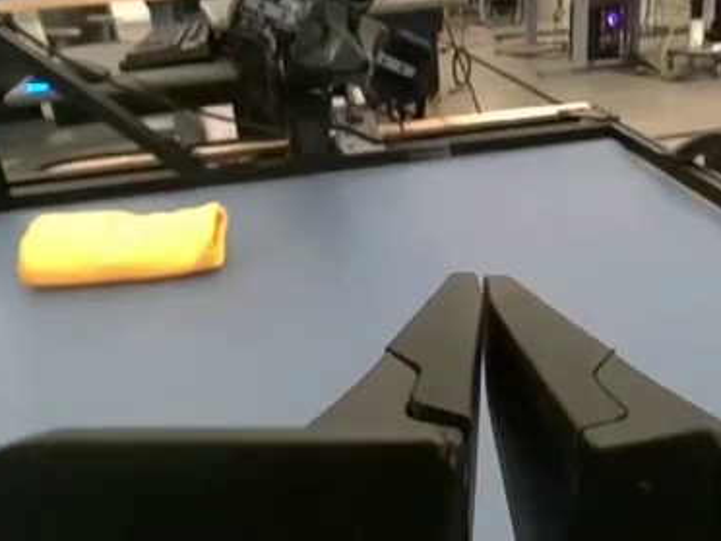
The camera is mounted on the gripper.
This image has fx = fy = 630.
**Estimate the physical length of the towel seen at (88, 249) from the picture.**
approximately 15.4 cm

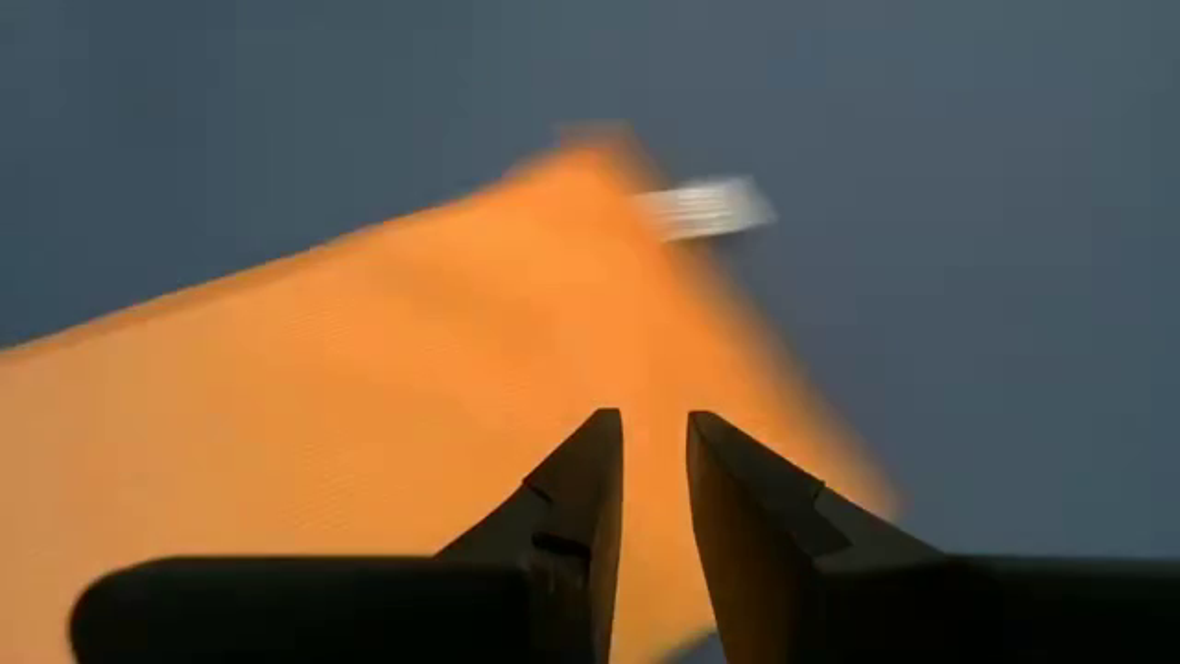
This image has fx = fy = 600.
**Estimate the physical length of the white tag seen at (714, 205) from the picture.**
approximately 4.2 cm

